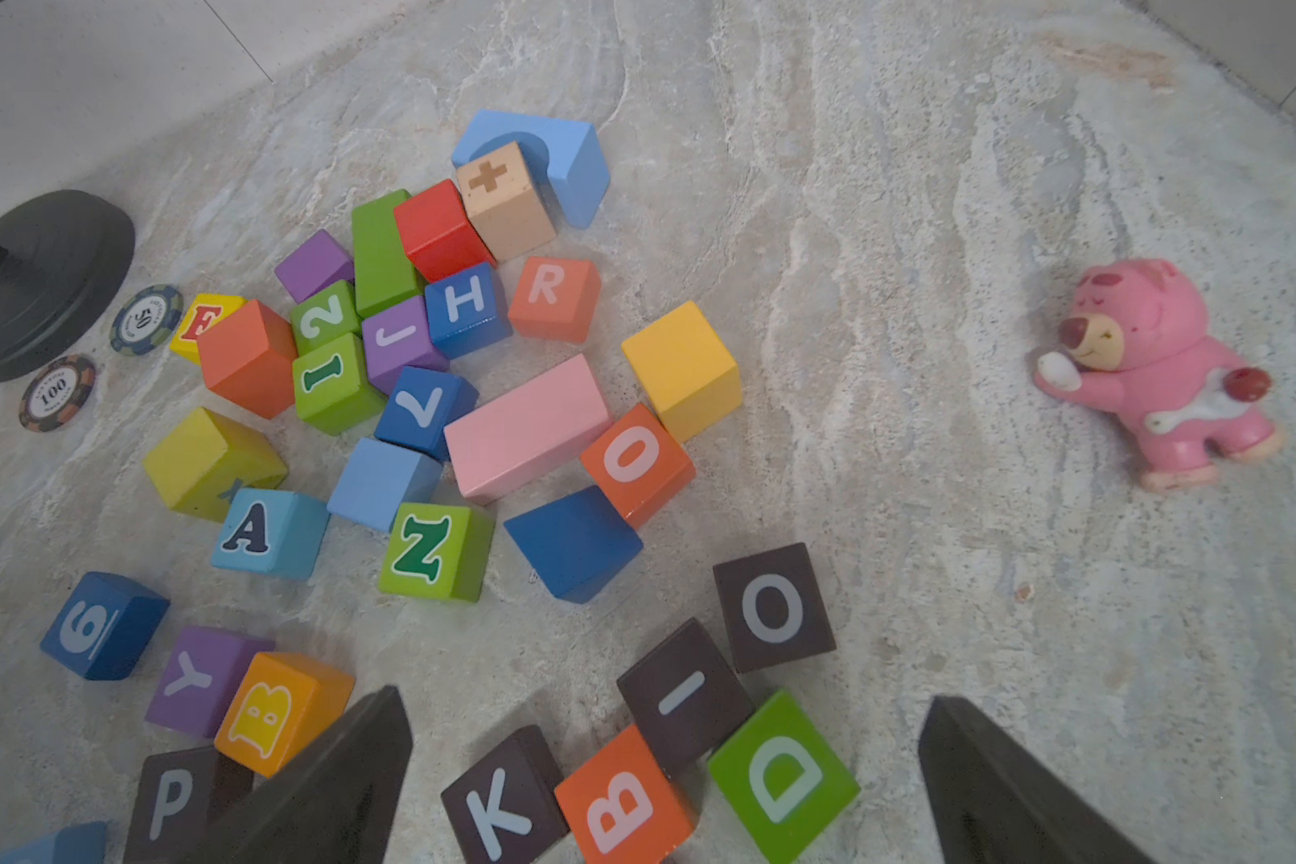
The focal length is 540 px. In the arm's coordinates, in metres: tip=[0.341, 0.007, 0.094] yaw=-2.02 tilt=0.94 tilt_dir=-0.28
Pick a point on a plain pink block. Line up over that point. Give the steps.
Plain pink block: at (532, 429)
Going straight down, the gripper lands at: (717, 711)
Gap right in the image ≈ -0.065 m
Gap up in the image ≈ 0.086 m
Image right, in the arm's axes = (cos(yaw), sin(yaw)) = (cos(-2.02), sin(-2.02)) = (-0.434, -0.901)
Image up, in the arm's axes = (-sin(yaw), cos(yaw)) = (0.901, -0.434)
Move = gap right × image right + gap up × image up = -0.065 × (-0.434, -0.901) + 0.086 × (0.901, -0.434) = (0.106, 0.021) m
Goal = tip + move = (0.341, 0.007) + (0.106, 0.021) = (0.447, 0.028) m
Length of the move = √(0.106² + 0.021²) = 0.108 m
Already lined up (within 0.02 m)? 0.108 ≥ 0.02, so no
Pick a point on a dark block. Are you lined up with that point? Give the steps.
Dark block: at (768, 587)
Going straight down, the gripper lands at: (717, 711)
Gap right in the image ≈ 0.017 m
Gap up in the image ≈ 0.032 m
Image right, in the arm's axes = (cos(yaw), sin(yaw)) = (cos(-2.02), sin(-2.02)) = (-0.434, -0.901)
Image up, in the arm's axes = (-sin(yaw), cos(yaw)) = (0.901, -0.434)
Move = gap right × image right + gap up × image up = 0.017 × (-0.434, -0.901) + 0.032 × (0.901, -0.434) = (0.021, -0.029) m
Goal = tip + move = (0.341, 0.007) + (0.021, -0.029) = (0.362, -0.022) m
Length of the move = √(0.021² + (-0.029)²) = 0.036 m
Lined up (within 0.02 m)? 0.036 ≥ 0.02, so no
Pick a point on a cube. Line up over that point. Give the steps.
Cube: at (784, 781)
Going straight down, the gripper lands at: (717, 711)
Gap right in the image ≈ 0.019 m
Gap up in the image ≈ -0.015 m
Image right, in the arm's axes = (cos(yaw), sin(yaw)) = (cos(-2.02), sin(-2.02)) = (-0.434, -0.901)
Image up, in the arm's axes = (-sin(yaw), cos(yaw)) = (0.901, -0.434)
Move = gap right × image right + gap up × image up = 0.019 × (-0.434, -0.901) + (-0.015) × (0.901, -0.434) = (-0.022, -0.011) m
Goal = tip + move = (0.341, 0.007) + (-0.022, -0.011) = (0.319, -0.004) m
Length of the move = √((-0.022)² + (-0.011)²) = 0.025 m
Already lined up (within 0.02 m)? 0.025 ≥ 0.02, so no
